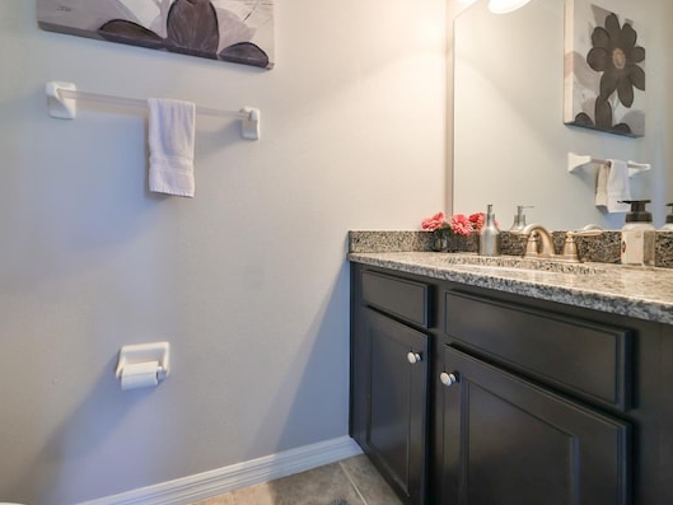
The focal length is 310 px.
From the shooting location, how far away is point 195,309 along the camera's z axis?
3.65 ft

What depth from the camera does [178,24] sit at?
3.46 ft

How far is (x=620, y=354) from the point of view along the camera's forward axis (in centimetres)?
50

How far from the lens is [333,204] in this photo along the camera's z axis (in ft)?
4.35

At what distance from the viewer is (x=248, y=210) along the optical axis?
3.87ft

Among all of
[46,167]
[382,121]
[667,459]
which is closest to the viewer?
[667,459]

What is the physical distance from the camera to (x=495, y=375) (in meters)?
0.70

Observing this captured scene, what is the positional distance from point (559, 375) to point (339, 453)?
109cm

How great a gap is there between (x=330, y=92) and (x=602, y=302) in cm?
118

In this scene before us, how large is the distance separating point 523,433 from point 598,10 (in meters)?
1.34

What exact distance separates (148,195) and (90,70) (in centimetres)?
42

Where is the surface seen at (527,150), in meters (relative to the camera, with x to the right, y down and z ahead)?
(0.76, -0.41, 1.32)

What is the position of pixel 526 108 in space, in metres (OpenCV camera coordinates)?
(0.75, -0.58, 1.32)

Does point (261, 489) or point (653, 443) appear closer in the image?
point (653, 443)

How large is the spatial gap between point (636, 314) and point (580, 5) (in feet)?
4.04

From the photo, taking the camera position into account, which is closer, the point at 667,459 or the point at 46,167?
the point at 667,459

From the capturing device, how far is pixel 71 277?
957mm

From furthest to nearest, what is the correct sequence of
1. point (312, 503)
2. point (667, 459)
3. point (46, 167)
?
1. point (312, 503)
2. point (46, 167)
3. point (667, 459)

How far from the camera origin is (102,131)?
0.98m

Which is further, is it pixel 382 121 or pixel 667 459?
pixel 382 121

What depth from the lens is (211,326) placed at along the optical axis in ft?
3.73

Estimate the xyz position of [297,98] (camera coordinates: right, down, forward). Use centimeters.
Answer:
(-16, -61, 125)

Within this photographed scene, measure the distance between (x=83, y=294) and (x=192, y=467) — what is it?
2.41ft
